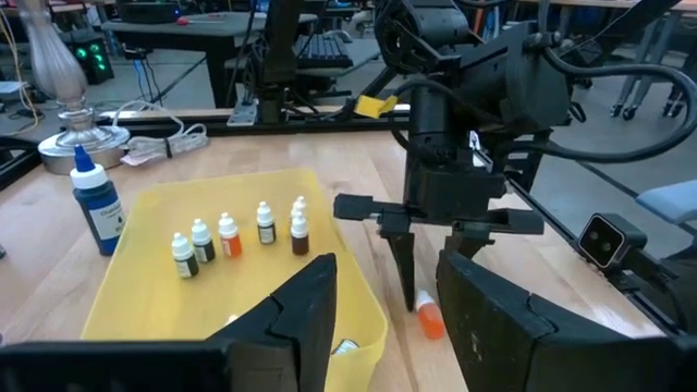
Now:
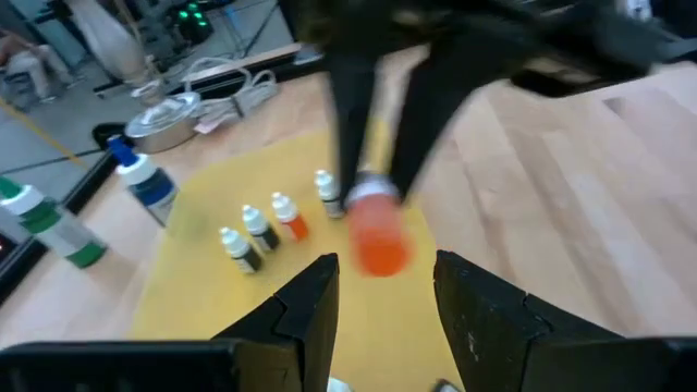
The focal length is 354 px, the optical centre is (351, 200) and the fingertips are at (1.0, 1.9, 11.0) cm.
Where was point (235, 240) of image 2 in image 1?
[183, 245]
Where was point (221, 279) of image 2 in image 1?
[158, 279]
